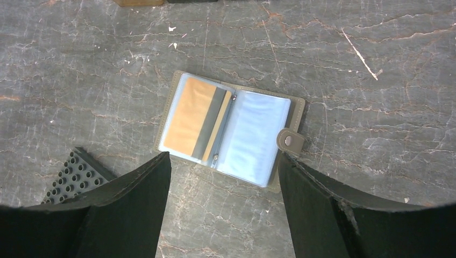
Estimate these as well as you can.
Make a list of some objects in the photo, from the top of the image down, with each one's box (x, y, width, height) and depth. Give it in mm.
1. open card wallet: [155, 71, 150, 121], 258 mm
2. black plastic part: [43, 147, 73, 57], 296 mm

